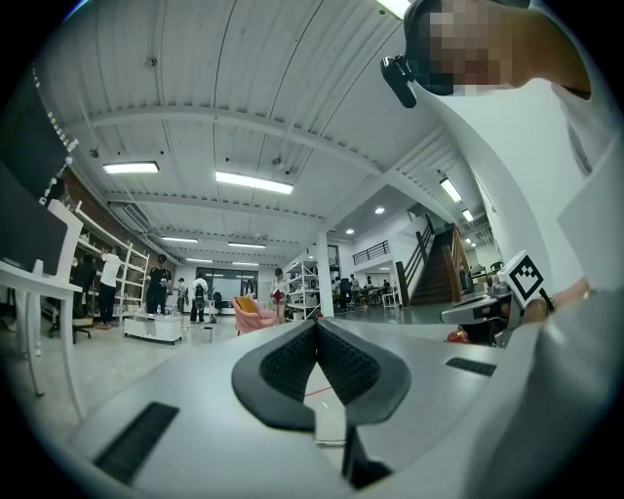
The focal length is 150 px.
The image puts the point at 182,202 at a depth of 8.3 ft.
The distance separating the point at 370,265 and the point at 321,255 is roughly 8.5 ft.
The estimated depth of the point at 441,176 from the camera is 8.2 ft.
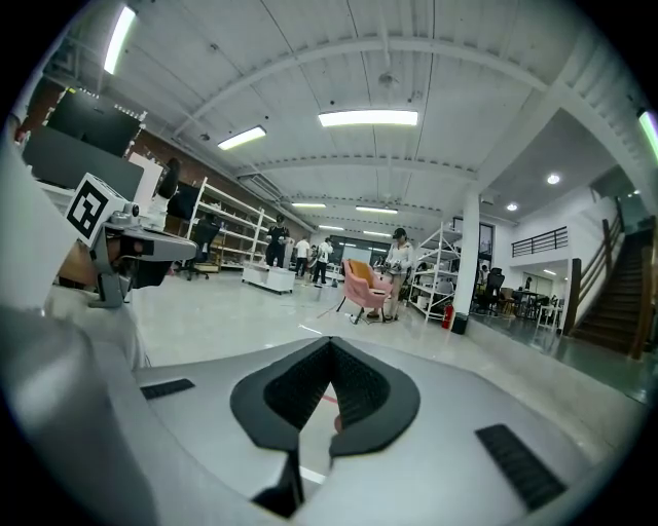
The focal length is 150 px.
The image puts the point at 332,239 at a depth of 18.1 ft.
The distance separating the point at 451,322 and the point at 227,245 is roughly 18.6 ft.
The estimated depth of the point at 416,202 from the camera is 13.0 ft.
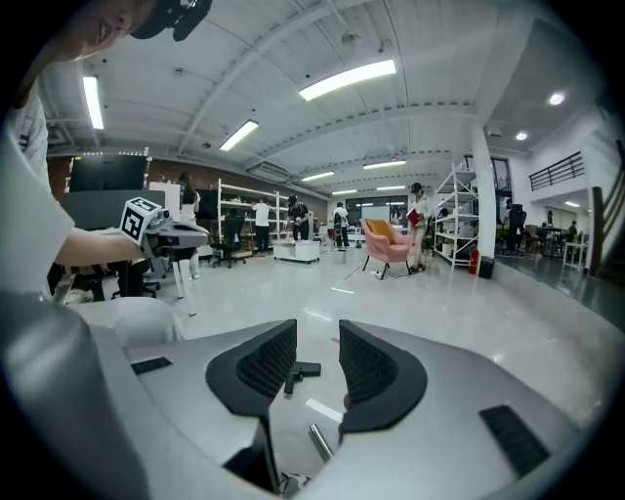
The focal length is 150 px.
The image puts the point at 283,191 at a depth of 18.5 ft.
The distance separating the point at 378,278 and the point at 375,232 is roughly 2.4 ft.
The estimated depth of the point at 378,278 from the camera is 6.6 ft.
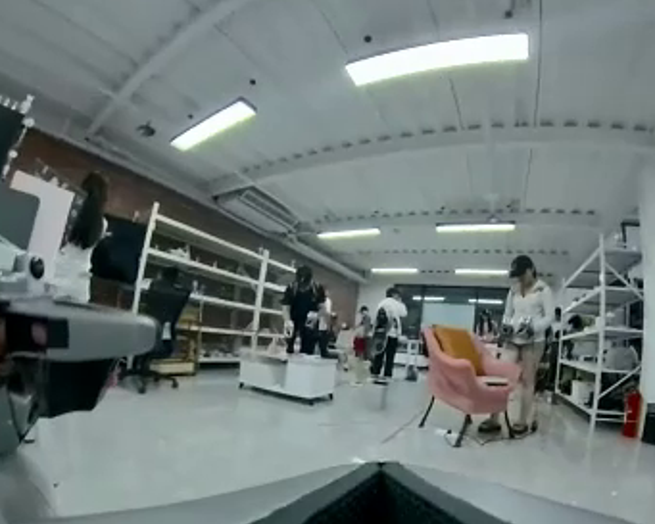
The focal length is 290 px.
The image puts the point at 175,190 at a depth of 14.7 ft.
The distance separating the point at 556,164 and the point at 469,448 is roughly 10.8 ft.
The estimated depth of the point at 279,281 from the camera is 18.6 ft.
